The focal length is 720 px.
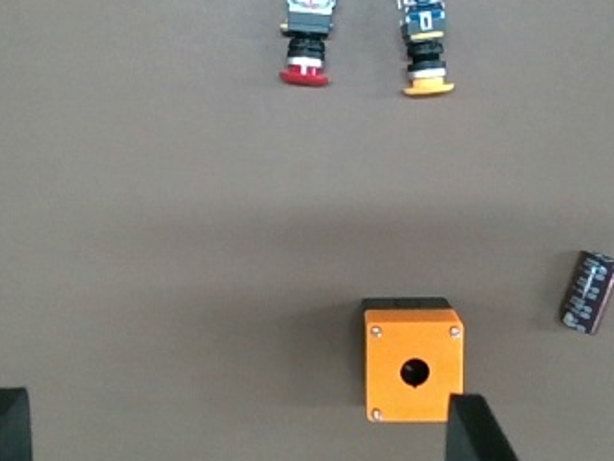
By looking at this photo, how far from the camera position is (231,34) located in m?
0.558

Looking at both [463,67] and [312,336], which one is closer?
[463,67]

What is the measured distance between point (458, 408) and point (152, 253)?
0.480 m

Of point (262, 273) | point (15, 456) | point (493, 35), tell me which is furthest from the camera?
point (262, 273)

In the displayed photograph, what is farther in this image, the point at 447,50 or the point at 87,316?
the point at 87,316

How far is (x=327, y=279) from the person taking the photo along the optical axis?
600mm

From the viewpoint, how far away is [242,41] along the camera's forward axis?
0.559 m

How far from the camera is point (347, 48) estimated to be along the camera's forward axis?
55.9cm

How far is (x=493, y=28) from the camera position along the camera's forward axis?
55.5 cm

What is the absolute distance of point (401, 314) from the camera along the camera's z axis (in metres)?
0.565

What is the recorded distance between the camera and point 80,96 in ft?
1.872

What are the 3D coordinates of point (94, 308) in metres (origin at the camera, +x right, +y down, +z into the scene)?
(-0.179, 0.065, 0.609)

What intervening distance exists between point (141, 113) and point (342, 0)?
0.610 feet

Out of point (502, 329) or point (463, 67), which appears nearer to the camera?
point (463, 67)

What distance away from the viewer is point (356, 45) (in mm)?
559

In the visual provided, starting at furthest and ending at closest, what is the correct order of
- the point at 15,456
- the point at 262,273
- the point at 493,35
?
the point at 262,273 > the point at 493,35 > the point at 15,456

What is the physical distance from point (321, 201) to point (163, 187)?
131 millimetres

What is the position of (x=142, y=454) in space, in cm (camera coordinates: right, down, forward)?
(-14.2, 19.2, 63.6)

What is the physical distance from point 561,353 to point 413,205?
176mm

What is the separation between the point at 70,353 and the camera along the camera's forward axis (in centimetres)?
61.8

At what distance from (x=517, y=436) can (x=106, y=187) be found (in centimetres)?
40.4

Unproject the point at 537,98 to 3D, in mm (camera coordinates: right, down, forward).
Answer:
(184, -106, 566)

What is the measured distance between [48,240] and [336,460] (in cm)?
30.7
